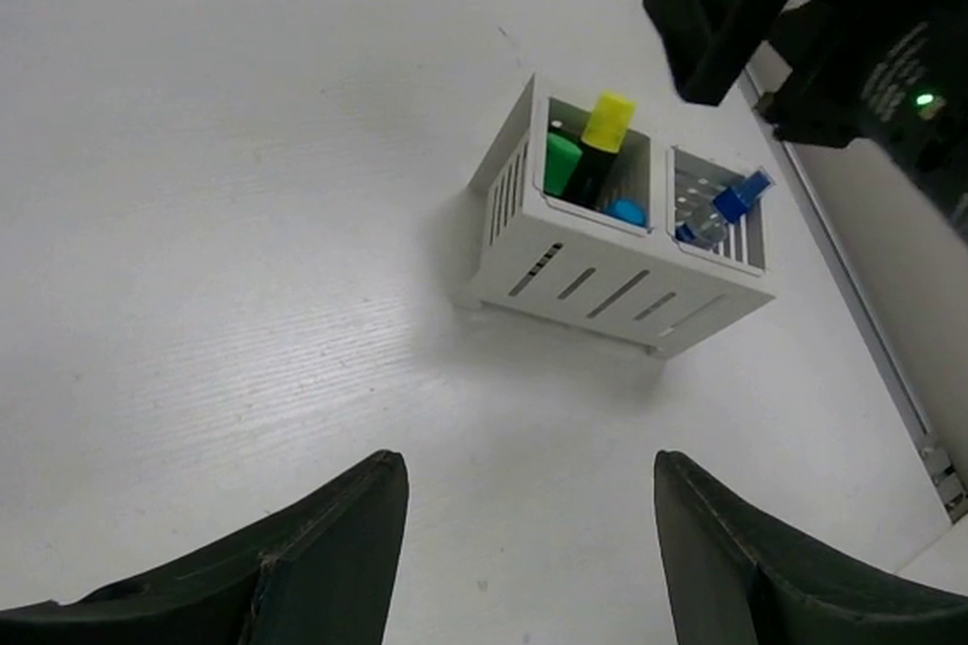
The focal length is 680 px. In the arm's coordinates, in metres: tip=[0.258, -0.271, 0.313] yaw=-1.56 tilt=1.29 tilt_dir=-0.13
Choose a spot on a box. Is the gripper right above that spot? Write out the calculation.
Box: at (585, 285)
Where the gripper would land: (329, 583)
Gap right in the picture: about 0.135 m
Gap up in the picture: about 0.193 m
Picture right, in the arm's axes = (cos(yaw), sin(yaw)) = (cos(-1.56), sin(-1.56)) = (0.011, -1.000)
Picture up, in the arm's axes = (-sin(yaw), cos(yaw)) = (1.000, 0.011)
Move = gap right * picture right + gap up * picture up = 0.135 * (0.011, -1.000) + 0.193 * (1.000, 0.011) = (0.194, -0.133) m
Goal = tip + move = (0.258, -0.271) + (0.194, -0.133) = (0.452, -0.404) m
Distance to move = sqrt(0.194^2 + (-0.133)^2) = 0.235 m
Lined up (within 0.02 m)? 0.235 >= 0.02, so no
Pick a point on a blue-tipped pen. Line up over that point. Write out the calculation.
Blue-tipped pen: at (732, 198)
Where the gripper would land: (329, 583)
Gap right in the picture: about 0.225 m
Gap up in the picture: about 0.257 m
Picture right, in the arm's axes = (cos(yaw), sin(yaw)) = (cos(-1.56), sin(-1.56)) = (0.011, -1.000)
Picture up, in the arm's axes = (-sin(yaw), cos(yaw)) = (1.000, 0.011)
Move = gap right * picture right + gap up * picture up = 0.225 * (0.011, -1.000) + 0.257 * (1.000, 0.011) = (0.259, -0.222) m
Goal = tip + move = (0.258, -0.271) + (0.259, -0.222) = (0.517, -0.493) m
Distance to move = sqrt(0.259^2 + (-0.222)^2) = 0.341 m
Already lined up (within 0.02 m)? 0.341 >= 0.02, so no
